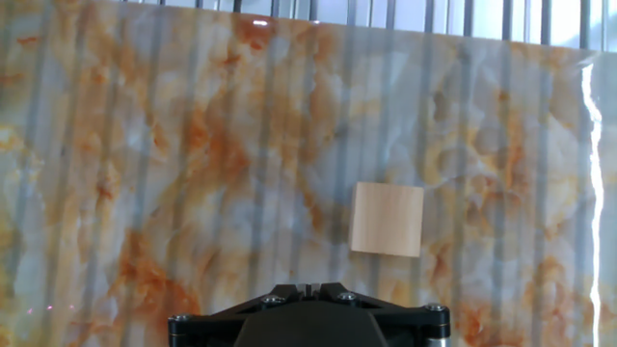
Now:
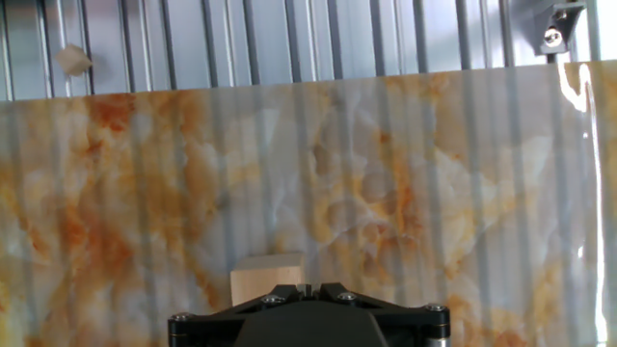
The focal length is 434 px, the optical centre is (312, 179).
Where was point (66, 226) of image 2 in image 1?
[189, 129]
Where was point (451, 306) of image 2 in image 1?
[546, 265]
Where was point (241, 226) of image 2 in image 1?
[355, 156]
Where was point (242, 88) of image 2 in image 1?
[377, 29]
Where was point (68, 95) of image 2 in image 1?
[216, 9]
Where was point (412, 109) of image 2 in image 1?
[532, 75]
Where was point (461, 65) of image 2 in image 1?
[580, 44]
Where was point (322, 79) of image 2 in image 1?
[452, 33]
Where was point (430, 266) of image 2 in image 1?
[530, 224]
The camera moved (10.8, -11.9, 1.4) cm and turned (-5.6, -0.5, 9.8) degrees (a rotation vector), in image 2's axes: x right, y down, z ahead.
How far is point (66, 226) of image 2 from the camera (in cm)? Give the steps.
Same point in image 1: (189, 129)
Lens distortion: small
Without the rotation = (189, 129) rotated by (5.6, 0.5, -9.8) degrees = (181, 108)
Shift in y = 108 − 226 = -118 px
Pixels from centre = 108 − 179 = -71 px
Depth = (focal length × move down − pixels from centre × move ahead) / shift = (434 × (-11.9) − (-71) × 1.4) / (-118) = (-5164.6 − (-99.4)) / (-118) = -5065.2 / (-118) = 42.9 cm
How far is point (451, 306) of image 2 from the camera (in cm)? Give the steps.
Same point in image 1: (546, 265)
Lens distortion: small
Without the rotation = (546, 265) rotated by (5.6, 0.5, -9.8) degrees = (556, 181)
Shift in y = 181 − 306 = -125 px
Pixels from centre = 181 − 179 = 2 px
Depth = (focal length × move down − pixels from centre × move ahead) / shift = (434 × (-11.9) − 2 × 1.4) / (-125) = (-5164.6 − 2.8) / (-125) = -5167.4 / (-125) = 41.3 cm
